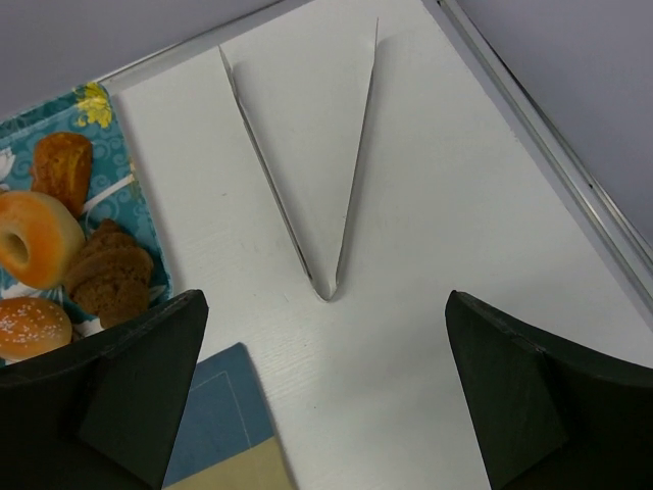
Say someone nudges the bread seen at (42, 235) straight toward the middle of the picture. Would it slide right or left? Right
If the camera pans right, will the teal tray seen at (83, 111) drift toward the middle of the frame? No
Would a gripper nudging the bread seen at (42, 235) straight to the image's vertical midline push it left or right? Right
